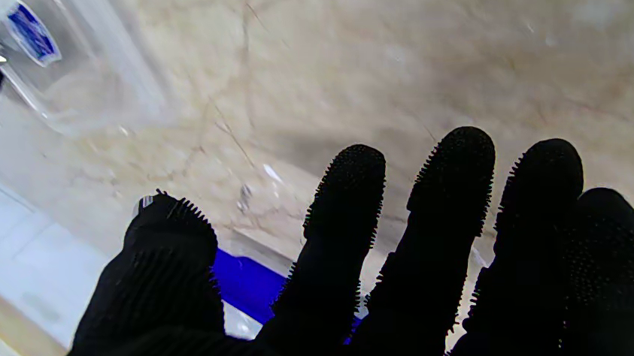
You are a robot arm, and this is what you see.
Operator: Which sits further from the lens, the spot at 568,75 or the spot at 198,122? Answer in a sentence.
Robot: Between the spot at 198,122 and the spot at 568,75, the more distant from the lens is the spot at 198,122.
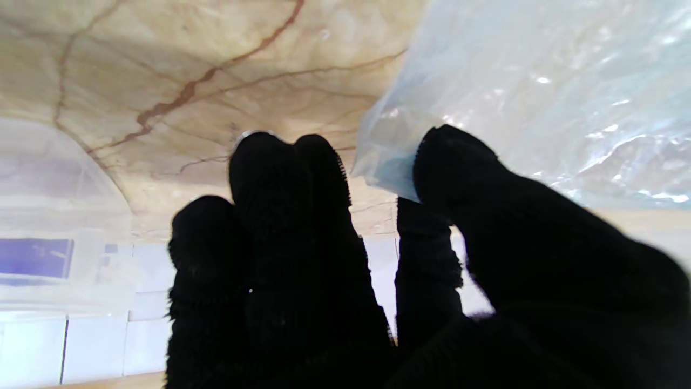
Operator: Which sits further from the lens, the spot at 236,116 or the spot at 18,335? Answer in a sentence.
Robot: Between the spot at 18,335 and the spot at 236,116, the more distant from the lens is the spot at 18,335.
